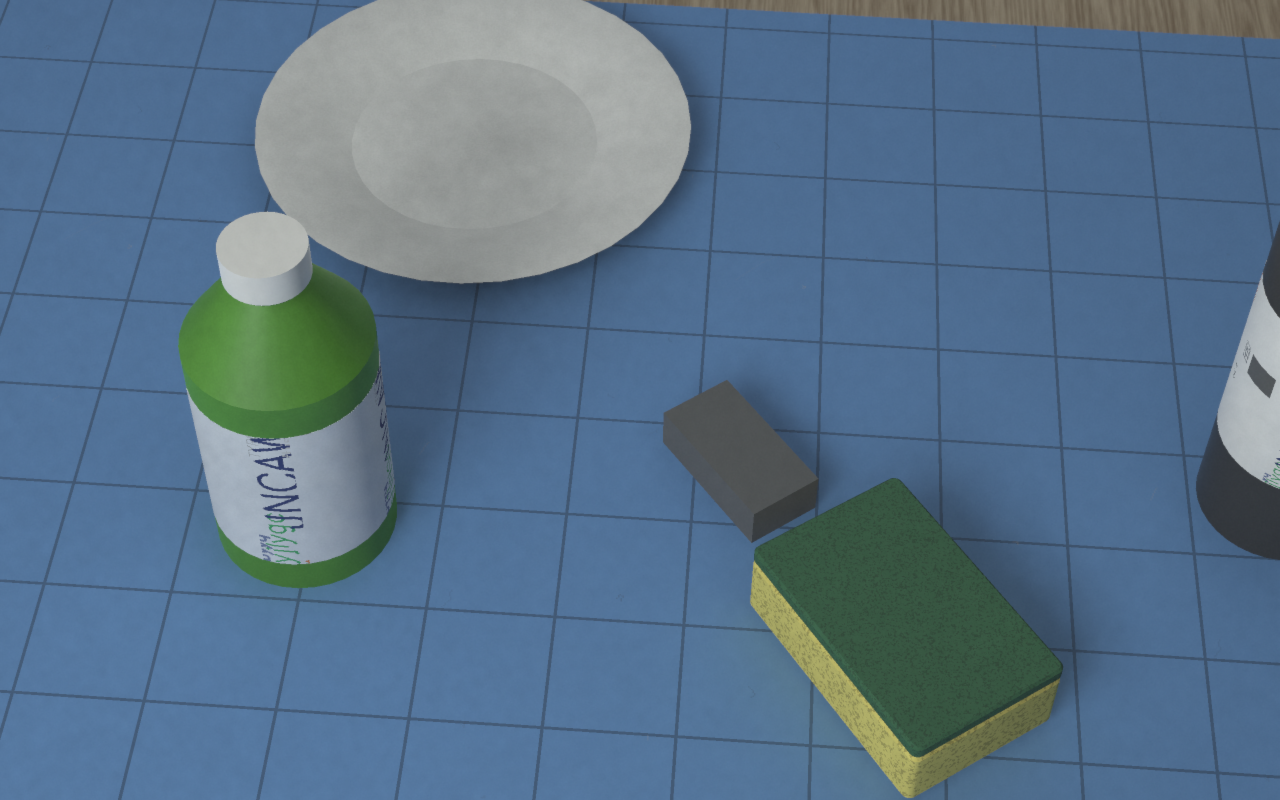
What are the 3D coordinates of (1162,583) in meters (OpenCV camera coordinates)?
(0.192, 0.067, 0.833)

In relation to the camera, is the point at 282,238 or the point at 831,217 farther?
the point at 831,217

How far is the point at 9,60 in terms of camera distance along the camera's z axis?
1009 millimetres

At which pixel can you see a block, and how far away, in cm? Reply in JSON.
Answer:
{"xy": [740, 460], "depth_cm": 84.5}

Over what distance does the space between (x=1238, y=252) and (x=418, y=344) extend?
341 mm

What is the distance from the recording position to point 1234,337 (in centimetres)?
91.1

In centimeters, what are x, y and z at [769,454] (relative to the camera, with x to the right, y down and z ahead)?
(4.8, 2.0, 84.7)

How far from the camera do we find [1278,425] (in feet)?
2.593

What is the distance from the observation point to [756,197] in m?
0.959

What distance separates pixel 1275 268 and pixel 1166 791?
18.2cm

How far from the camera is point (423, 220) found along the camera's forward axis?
37.10 inches

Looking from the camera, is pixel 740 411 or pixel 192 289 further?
pixel 192 289

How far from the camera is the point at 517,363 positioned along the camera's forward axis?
2.946ft

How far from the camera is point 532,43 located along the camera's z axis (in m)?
1.007

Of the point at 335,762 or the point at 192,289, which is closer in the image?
the point at 335,762

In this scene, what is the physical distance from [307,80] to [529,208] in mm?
120

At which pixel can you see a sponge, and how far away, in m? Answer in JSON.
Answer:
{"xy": [904, 636], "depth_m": 0.776}

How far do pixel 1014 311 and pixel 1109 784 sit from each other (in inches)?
8.62

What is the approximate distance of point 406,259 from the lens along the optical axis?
91.6cm
